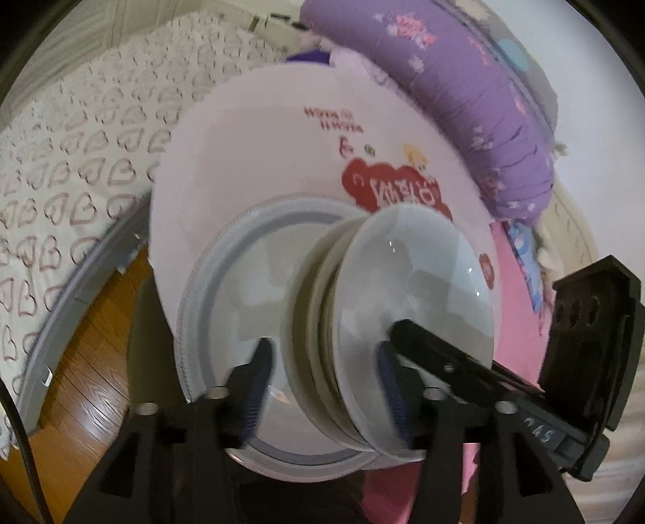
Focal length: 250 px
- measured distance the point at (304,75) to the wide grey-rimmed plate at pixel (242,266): 354 mm
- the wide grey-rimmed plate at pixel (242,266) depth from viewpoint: 189 mm
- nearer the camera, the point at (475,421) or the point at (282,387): the point at (475,421)
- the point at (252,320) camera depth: 188 mm
